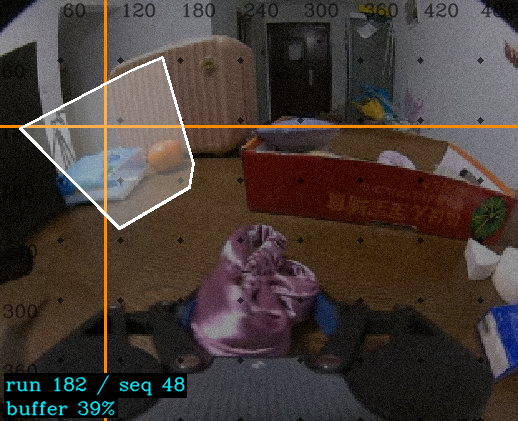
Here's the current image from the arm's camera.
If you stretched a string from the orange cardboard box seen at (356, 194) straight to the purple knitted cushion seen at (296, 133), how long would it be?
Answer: Looks like 3.7 inches.
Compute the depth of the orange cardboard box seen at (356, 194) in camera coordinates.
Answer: Depth: 8.7 inches.
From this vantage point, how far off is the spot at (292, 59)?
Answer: Looks like 142.5 inches.
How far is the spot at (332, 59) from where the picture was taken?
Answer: 135.1 inches or so.
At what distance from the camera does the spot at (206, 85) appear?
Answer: 14.0 inches from the camera.
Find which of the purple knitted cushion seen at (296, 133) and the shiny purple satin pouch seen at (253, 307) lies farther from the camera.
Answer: The purple knitted cushion is more distant.
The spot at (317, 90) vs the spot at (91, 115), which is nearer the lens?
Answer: The spot at (91, 115), it seems.
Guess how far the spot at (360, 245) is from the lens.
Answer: Roughly 8.4 inches.
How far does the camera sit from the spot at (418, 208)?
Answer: It's roughly 8.2 inches from the lens.
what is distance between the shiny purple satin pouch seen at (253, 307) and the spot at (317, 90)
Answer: About 188.5 inches, straight-line.
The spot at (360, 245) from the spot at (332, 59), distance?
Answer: Looks like 185.1 inches.
